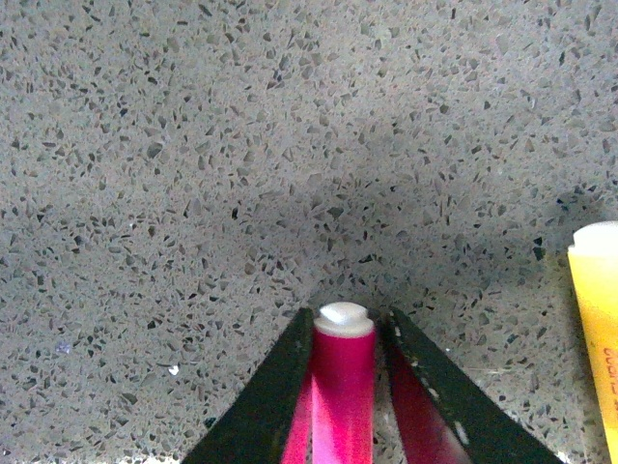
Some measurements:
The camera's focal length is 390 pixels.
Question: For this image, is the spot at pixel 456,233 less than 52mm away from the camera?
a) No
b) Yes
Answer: a) No

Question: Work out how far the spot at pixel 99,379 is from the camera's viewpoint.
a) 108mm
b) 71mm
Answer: a) 108mm

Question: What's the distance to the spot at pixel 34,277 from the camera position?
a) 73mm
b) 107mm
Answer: b) 107mm

